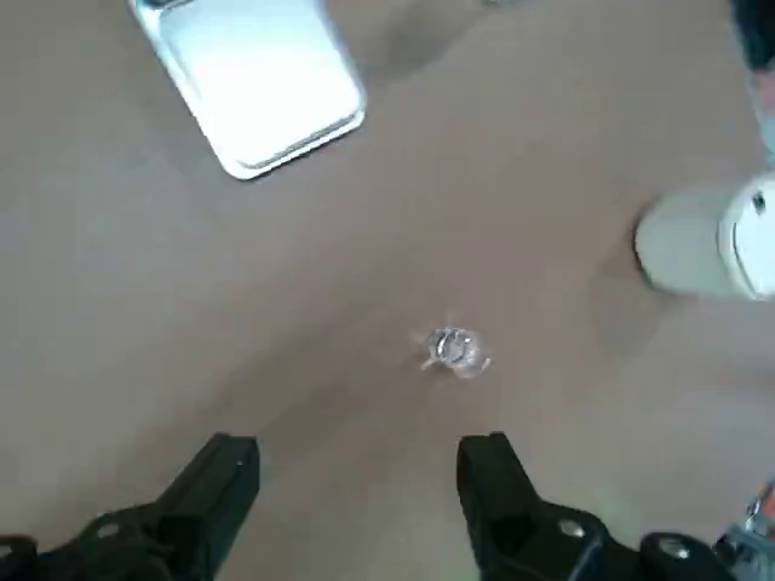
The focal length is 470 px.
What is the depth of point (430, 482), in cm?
55.9
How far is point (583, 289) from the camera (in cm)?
61.9
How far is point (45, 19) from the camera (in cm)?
38.3
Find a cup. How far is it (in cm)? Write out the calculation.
Location: (455, 350)
Endpoints: (452, 372), (463, 328)
Size in the image = √((463 - 452)² + (372 - 328)²) = 45 px
Physical size ≈ 5.5 cm
Distance from the camera = focal length · physical size / size in the image = 470 · 5.5 / 45 = 57.4 cm
